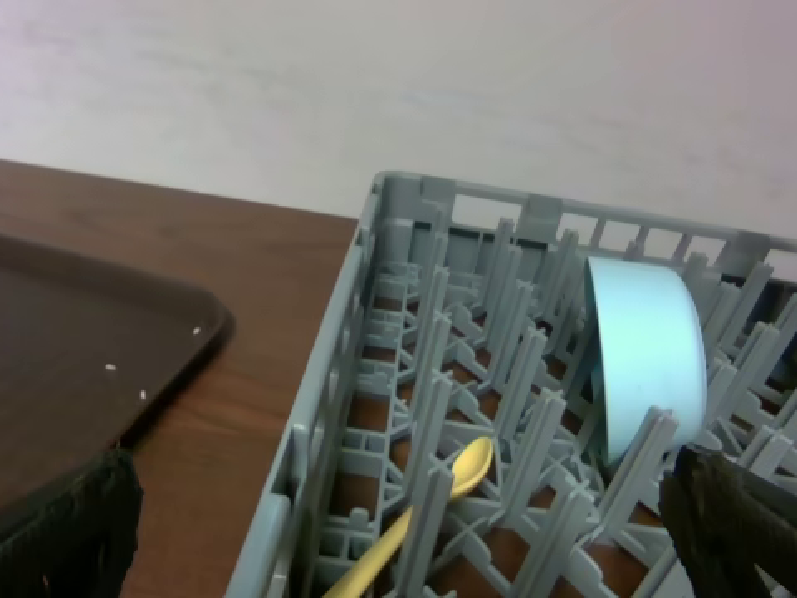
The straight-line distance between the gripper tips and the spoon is 192 millimeters.
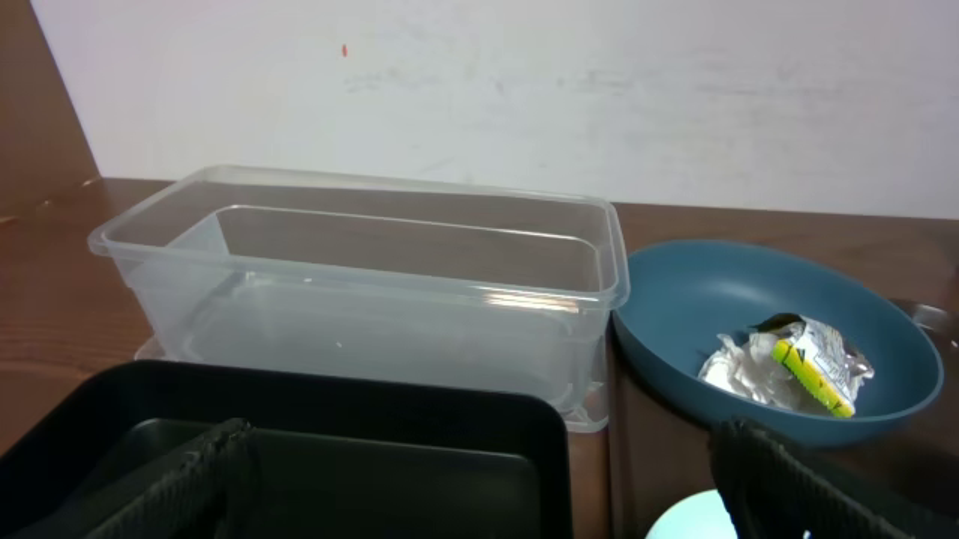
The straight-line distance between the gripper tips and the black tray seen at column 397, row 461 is 207 millimeters.
